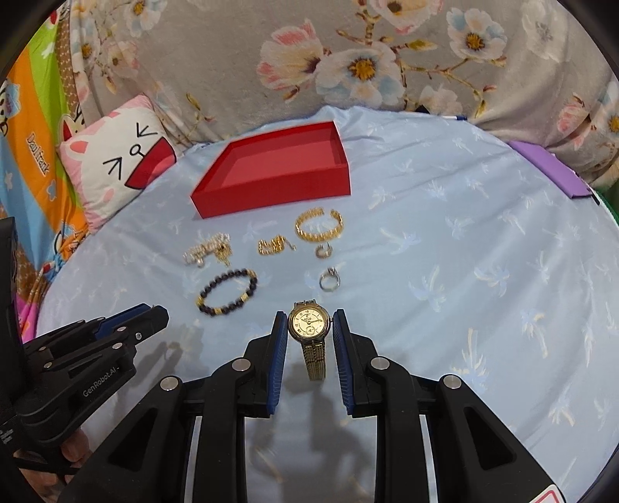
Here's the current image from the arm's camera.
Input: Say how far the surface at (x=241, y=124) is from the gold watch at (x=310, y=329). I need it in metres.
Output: 0.685
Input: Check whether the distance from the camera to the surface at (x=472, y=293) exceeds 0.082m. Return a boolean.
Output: True
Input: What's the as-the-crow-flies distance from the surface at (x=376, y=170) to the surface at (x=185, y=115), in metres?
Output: 0.608
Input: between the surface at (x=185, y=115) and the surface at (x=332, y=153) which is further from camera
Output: surface at (x=185, y=115)
